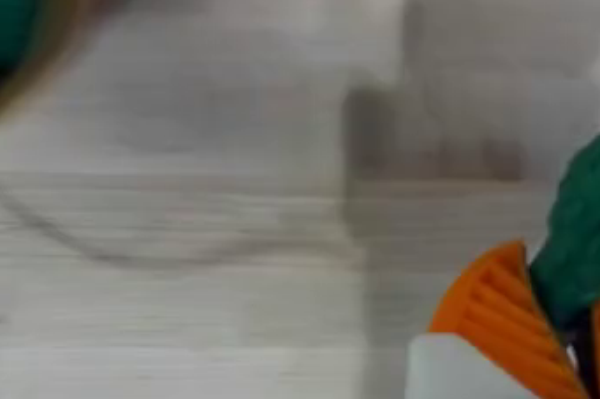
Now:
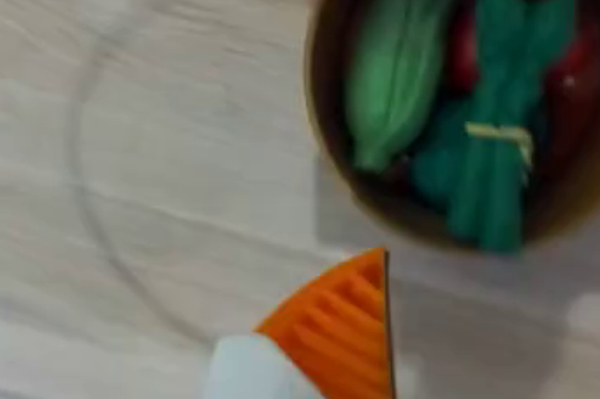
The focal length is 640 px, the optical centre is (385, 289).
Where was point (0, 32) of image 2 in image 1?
out of view
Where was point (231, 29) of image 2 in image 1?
out of view
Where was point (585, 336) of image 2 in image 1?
[311, 165]
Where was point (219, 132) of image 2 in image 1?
out of view
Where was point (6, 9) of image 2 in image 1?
out of view
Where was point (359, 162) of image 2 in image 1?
out of view
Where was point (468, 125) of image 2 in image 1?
out of view
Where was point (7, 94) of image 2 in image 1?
out of view
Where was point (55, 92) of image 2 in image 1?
out of view
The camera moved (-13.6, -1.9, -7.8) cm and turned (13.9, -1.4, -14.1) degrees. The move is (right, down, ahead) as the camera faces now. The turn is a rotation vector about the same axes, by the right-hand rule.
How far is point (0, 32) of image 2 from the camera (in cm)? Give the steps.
Match in image 1: out of view, so can't triangulate
Depth ≈ 35.9 cm
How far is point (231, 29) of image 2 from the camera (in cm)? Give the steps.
Match in image 1: out of view, so can't triangulate
Depth ≈ 35.6 cm
